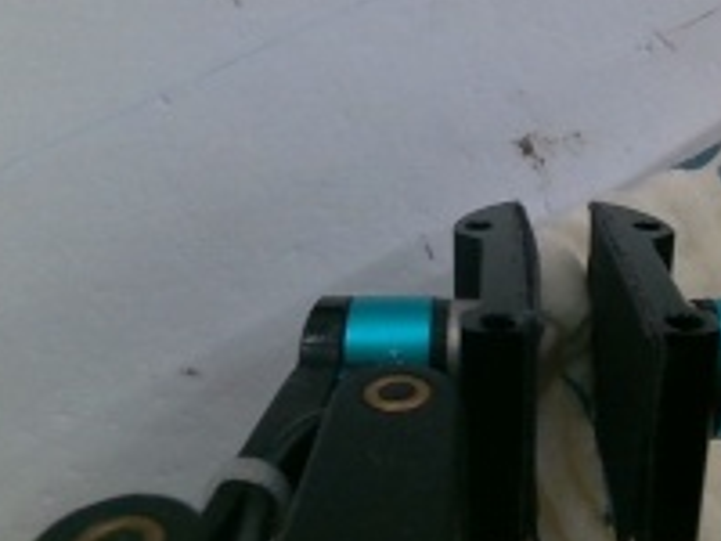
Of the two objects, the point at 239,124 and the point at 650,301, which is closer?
the point at 650,301

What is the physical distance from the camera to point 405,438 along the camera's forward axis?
64 mm

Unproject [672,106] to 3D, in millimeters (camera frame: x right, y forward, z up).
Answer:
(59, 140, 31)

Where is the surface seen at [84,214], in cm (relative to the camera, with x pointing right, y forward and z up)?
(-3.9, 11.9, 0.8)

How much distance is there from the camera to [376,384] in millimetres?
72

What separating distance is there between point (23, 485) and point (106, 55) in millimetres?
66

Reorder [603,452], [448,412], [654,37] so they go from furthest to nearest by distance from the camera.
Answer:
1. [654,37]
2. [603,452]
3. [448,412]

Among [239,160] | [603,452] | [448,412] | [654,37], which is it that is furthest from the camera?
[654,37]

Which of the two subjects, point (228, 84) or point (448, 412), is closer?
point (448, 412)

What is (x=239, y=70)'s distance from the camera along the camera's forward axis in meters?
0.132

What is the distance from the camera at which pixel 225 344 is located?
0.373 ft

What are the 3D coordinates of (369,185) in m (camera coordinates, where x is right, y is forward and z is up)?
(0.002, 0.126, 0.014)

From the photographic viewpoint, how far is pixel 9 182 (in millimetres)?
120

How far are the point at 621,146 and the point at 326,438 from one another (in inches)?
3.66

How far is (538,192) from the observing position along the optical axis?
129mm

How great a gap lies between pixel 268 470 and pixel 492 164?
0.077 metres

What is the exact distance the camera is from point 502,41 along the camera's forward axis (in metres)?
0.141

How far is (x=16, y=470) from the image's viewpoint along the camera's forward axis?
0.105 m

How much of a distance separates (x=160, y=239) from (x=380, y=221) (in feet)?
0.106

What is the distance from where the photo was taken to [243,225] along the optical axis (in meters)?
0.121

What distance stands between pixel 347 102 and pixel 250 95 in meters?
0.016

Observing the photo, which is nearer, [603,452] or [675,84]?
[603,452]

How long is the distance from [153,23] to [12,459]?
7.1 cm
